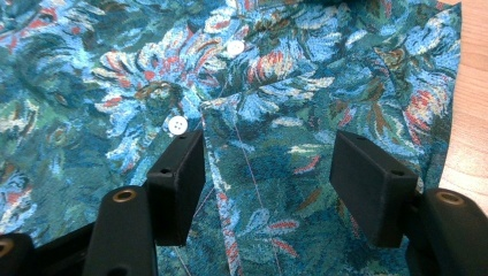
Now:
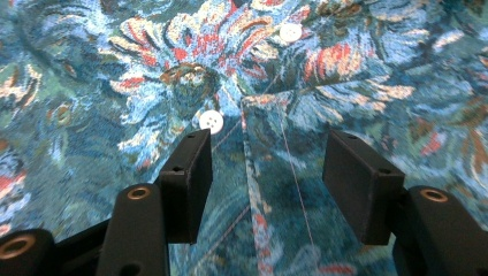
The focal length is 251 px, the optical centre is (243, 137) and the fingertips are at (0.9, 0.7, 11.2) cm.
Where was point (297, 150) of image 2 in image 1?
[247, 138]
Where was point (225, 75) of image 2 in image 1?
[186, 87]
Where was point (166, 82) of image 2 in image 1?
[139, 98]
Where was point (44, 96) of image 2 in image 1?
[42, 123]
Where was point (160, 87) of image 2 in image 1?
[135, 103]
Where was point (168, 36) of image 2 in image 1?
[139, 62]
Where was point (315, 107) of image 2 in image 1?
[258, 102]
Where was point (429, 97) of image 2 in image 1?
[344, 83]
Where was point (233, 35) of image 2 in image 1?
[190, 55]
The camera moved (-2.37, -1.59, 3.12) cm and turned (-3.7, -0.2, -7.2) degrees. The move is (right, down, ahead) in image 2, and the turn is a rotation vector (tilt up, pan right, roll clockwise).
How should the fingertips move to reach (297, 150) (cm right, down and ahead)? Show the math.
Same point in image 1: (247, 138)
Lens distortion: small
Corrected for the turn = (247, 138) rotated by (3.7, 0.2, 7.2) degrees = (249, 122)
Disparity in x = 249 - 297 = -48 px
Pixels from centre = 249 - 243 = 6 px
Depth = (focal length · move right - pixels from centre · move ahead) / disparity = (251 · (-2.37) - 6 · 3.12) / (-48) = (-594.87 - 18.72) / (-48) = -613.59 / (-48) = 12.8 cm
Right of the camera = (x - centre x) · depth / focal length = (297 - 243) · 12.8 / 251 = 2.8 cm
Down from the camera = (y - centre y) · depth / focal length = (150 - 137) · 12.8 / 251 = 0.7 cm
From the fingertips = (right, down, depth) - fingertips = (2.8, 0.7, 12.8) - (0.9, 0.7, 11.2) = (1.9, 0.0, 1.6) cm
Between the fingers? maybe
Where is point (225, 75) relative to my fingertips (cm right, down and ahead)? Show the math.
Same point in image 1: (186, 87)
Lens distortion: small
Corrected for the turn = (186, 87) rotated by (3.7, 0.2, 7.2) degrees = (194, 63)
Disparity in x = 194 - 225 = -31 px
Pixels from centre = 194 - 243 = -49 px
Depth = (focal length · move right - pixels from centre · move ahead) / disparity = (251 · (-2.37) - (-49) · 3.12) / (-31) = (-594.87 - (-152.88)) / (-31) = -441.99 / (-31) = 14.3 cm
Right of the camera = (x - centre x) · depth / focal length = (225 - 243) · 14.3 / 251 = -1.0 cm
Down from the camera = (y - centre y) · depth / focal length = (75 - 137) · 14.3 / 251 = -3.5 cm
From the fingertips = (right, down, depth) - fingertips = (-1.0, -3.5, 14.3) - (0.9, 0.7, 11.2) = (-1.9, -4.2, 3.1) cm
Between the fingers? no
